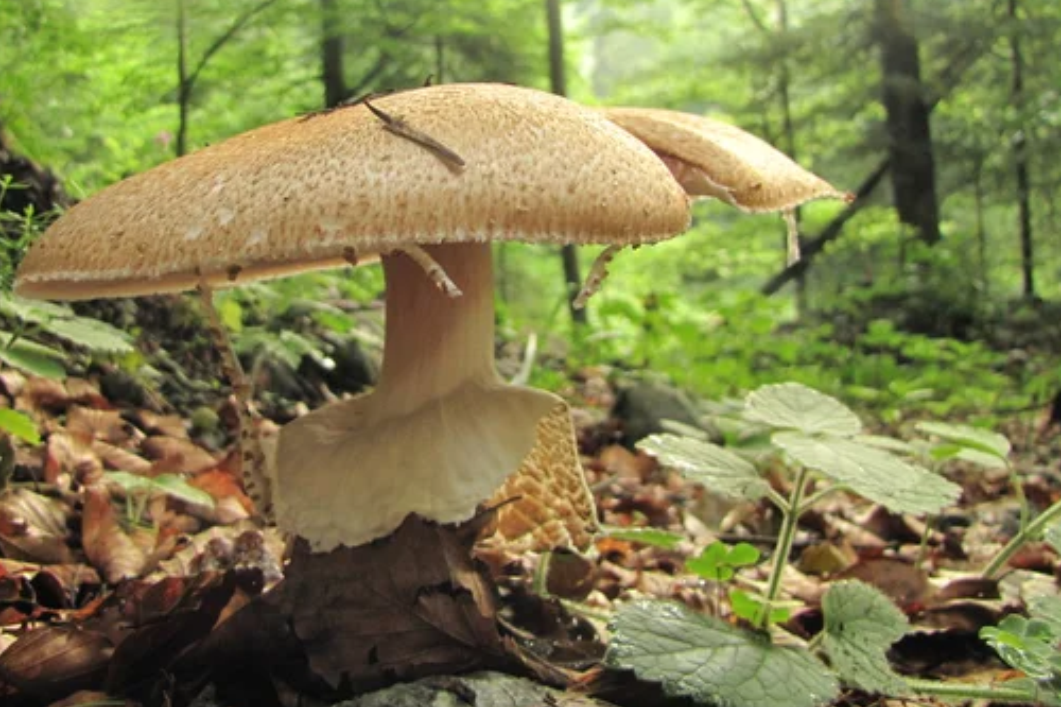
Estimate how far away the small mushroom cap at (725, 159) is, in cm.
21.5
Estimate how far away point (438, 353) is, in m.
0.178
